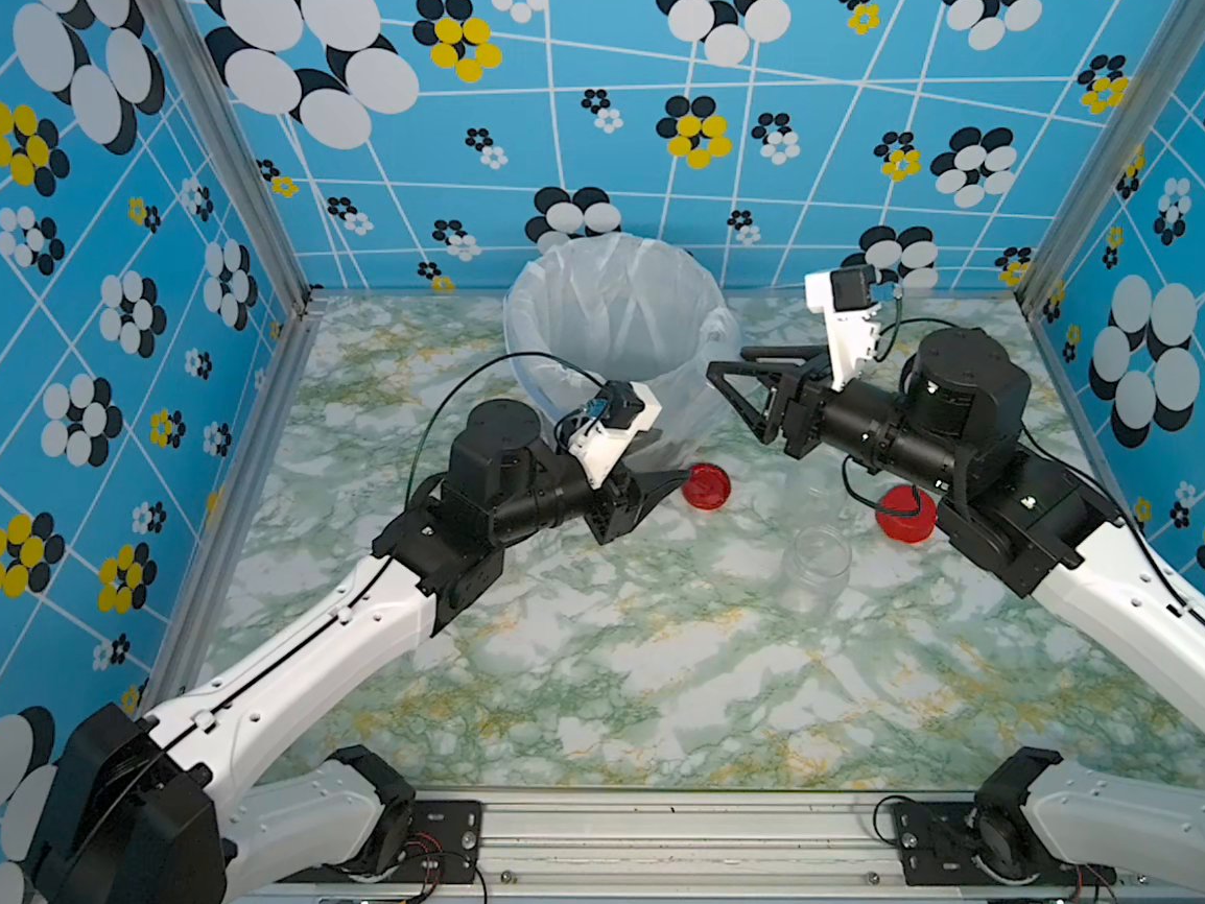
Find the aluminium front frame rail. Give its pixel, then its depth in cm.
(556, 876), 74.1 cm
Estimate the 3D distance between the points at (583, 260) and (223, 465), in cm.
59.2
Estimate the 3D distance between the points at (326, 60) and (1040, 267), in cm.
107.8
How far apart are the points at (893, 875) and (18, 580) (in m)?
0.865
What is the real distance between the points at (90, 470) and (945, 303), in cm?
117.1
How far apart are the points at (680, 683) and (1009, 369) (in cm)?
53.3
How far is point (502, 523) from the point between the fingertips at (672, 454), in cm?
18.7
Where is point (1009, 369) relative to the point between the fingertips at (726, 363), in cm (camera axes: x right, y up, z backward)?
15.9, -0.3, 16.5
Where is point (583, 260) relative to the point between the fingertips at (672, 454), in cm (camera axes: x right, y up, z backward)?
-9.3, 20.9, -18.0
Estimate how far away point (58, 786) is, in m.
0.418
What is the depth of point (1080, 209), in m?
1.101
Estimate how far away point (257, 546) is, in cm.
96.0
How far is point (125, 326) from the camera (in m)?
0.858
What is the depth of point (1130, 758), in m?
0.801
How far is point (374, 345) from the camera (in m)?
1.169
